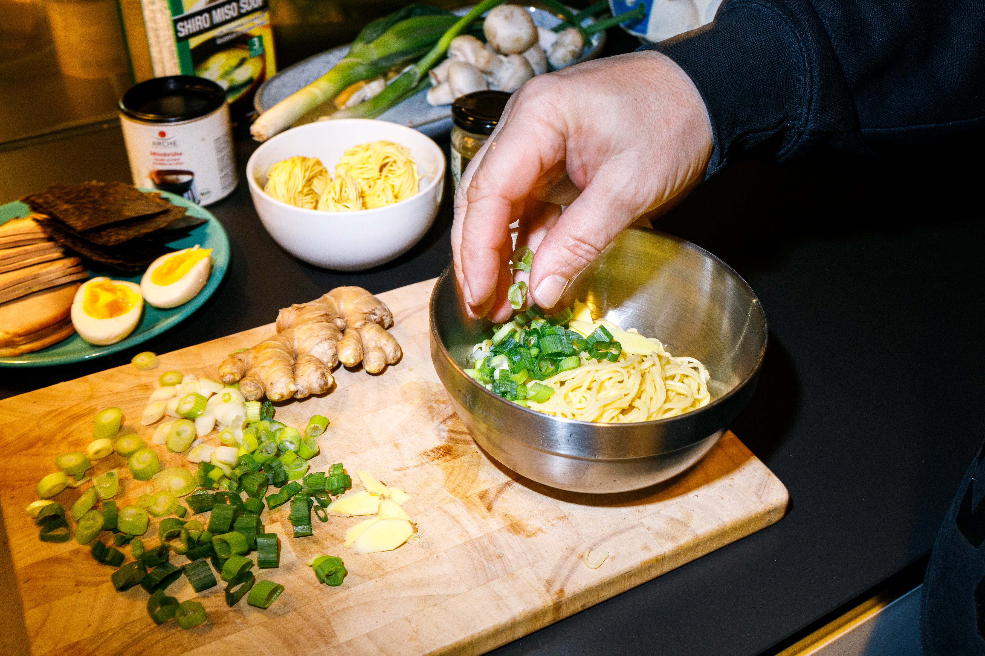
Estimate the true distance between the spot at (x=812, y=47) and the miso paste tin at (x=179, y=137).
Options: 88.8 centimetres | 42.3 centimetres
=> 42.3 centimetres
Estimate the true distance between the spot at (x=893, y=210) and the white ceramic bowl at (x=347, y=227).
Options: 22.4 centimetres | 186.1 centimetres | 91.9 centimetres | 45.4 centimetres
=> 45.4 centimetres
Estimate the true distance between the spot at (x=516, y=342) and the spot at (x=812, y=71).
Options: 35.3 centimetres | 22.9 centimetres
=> 22.9 centimetres
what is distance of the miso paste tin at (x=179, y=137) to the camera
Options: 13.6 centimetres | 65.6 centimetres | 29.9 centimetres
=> 65.6 centimetres
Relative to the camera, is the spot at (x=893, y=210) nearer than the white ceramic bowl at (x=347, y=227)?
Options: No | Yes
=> No
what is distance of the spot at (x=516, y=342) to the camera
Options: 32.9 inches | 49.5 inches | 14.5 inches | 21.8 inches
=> 21.8 inches
